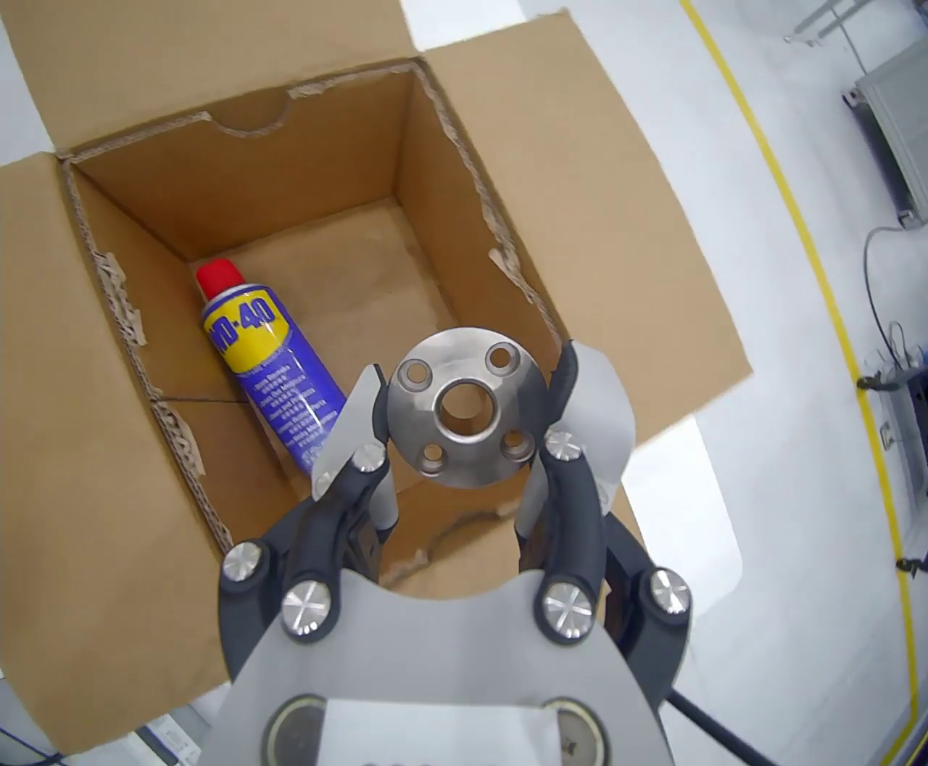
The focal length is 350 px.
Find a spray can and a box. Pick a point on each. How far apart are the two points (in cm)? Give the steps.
Spray can: pixel (246, 323), depth: about 26.8 cm
Box: pixel (404, 195), depth: about 35.9 cm
Offset across the image: about 18.4 cm
Depth offset = 35.9 - 26.8 = 9.1 cm
Total distance = sqrt(offset across the image^2 + depth offset^2) = sqrt(18.4^2 + 9.1^2) = 20.5 cm
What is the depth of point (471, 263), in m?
0.290
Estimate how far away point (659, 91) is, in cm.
144.2
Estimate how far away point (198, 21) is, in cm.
18.1
